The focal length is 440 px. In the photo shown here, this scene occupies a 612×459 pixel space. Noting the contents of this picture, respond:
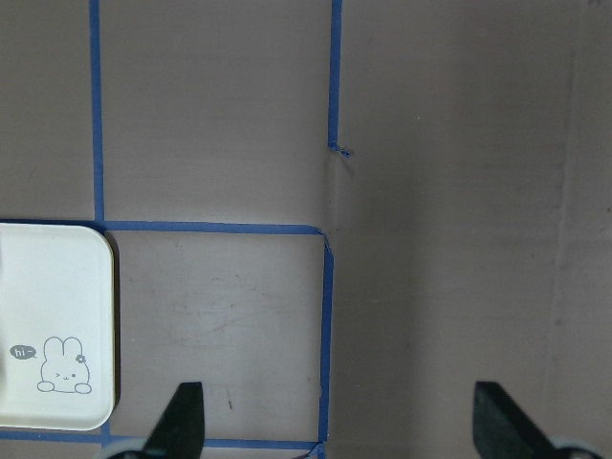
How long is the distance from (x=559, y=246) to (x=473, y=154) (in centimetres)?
13.3

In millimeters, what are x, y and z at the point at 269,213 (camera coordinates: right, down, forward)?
(-41, -18, 462)

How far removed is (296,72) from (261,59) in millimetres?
37

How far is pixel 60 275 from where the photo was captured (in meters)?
0.470

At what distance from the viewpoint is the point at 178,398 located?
132 millimetres

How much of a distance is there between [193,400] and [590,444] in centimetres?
52.9

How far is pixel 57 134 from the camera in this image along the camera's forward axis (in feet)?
1.493

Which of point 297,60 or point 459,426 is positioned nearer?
point 297,60

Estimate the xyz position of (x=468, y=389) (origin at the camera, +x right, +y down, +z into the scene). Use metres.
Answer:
(0.173, 0.172, 0.481)

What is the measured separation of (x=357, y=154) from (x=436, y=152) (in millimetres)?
81

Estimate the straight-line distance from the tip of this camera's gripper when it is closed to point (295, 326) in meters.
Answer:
0.319

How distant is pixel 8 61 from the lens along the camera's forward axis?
0.447 metres

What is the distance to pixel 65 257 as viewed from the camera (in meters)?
0.467

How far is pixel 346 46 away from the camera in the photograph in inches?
17.38

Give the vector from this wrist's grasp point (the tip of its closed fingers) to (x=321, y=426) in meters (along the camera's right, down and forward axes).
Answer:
(0.002, 0.157, 0.327)

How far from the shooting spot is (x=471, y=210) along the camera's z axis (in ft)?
1.506

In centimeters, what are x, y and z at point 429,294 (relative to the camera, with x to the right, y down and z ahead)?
(12.8, 6.6, 47.0)

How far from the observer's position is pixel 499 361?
0.477 m

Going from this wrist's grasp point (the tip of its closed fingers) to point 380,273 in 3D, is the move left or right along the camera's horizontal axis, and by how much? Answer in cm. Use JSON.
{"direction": "right", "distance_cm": 6.3}

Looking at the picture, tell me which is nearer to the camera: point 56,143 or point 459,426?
point 56,143

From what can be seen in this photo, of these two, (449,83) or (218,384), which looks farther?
(218,384)

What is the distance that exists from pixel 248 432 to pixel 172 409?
40.4 centimetres

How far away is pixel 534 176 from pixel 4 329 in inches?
22.97

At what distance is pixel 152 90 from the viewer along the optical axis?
44.9 cm

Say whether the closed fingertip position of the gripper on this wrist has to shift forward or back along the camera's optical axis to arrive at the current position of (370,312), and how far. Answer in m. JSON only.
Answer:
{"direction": "forward", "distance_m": 0.312}
